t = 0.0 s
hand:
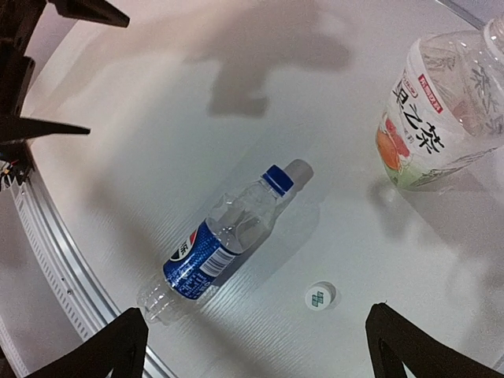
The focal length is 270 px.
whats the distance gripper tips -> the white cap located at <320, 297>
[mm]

about 206 millimeters

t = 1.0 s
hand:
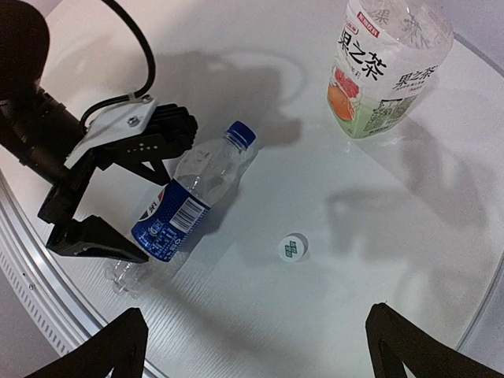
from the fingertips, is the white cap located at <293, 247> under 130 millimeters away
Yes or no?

no

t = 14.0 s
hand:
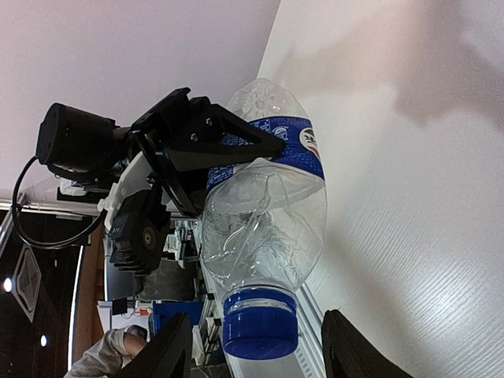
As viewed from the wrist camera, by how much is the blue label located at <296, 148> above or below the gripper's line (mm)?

38 millimeters up

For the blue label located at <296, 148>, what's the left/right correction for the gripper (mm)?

28 millimeters to the right

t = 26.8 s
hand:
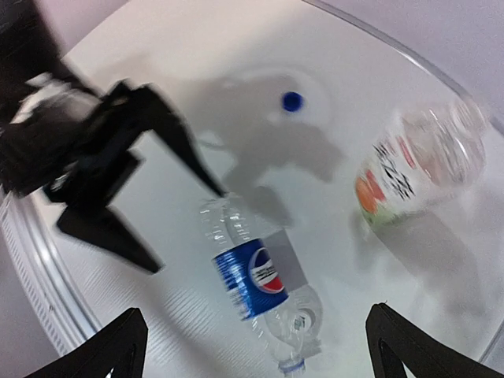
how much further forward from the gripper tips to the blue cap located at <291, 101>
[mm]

about 348 millimeters

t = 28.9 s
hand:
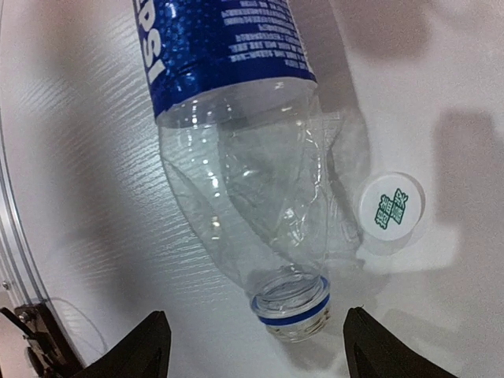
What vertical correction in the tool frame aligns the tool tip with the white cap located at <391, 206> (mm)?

34 millimeters up

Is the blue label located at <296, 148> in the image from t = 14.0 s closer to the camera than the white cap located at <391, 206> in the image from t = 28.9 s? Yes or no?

no

